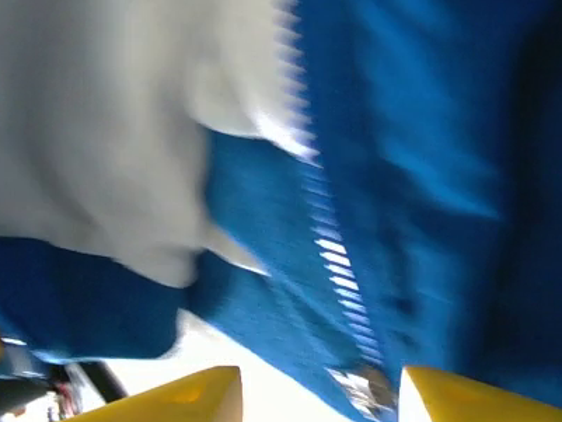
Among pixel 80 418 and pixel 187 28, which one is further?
pixel 187 28

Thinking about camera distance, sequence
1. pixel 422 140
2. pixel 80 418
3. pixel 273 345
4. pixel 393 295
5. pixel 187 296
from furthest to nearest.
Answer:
pixel 187 296
pixel 273 345
pixel 393 295
pixel 422 140
pixel 80 418

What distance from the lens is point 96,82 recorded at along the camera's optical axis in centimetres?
17.2

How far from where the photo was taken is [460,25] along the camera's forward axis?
8.4 cm

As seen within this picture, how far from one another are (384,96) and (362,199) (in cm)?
2.3

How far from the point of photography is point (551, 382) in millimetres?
105

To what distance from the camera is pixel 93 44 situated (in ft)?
0.545

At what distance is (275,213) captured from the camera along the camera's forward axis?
0.505 feet

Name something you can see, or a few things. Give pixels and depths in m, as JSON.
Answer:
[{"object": "slider", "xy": [360, 386], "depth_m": 0.149}]

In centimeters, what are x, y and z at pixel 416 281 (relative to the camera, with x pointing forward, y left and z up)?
(11.4, -2.8, -1.5)

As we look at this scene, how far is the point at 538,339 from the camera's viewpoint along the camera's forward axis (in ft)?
0.350

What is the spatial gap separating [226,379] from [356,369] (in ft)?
0.244

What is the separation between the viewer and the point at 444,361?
11.6 cm

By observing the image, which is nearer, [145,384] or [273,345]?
[273,345]

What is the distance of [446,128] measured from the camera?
0.093m

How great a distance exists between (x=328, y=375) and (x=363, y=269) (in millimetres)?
69

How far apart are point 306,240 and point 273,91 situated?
0.042 metres

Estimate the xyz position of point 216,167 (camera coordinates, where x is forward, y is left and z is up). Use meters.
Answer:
(0.171, 0.020, 0.013)
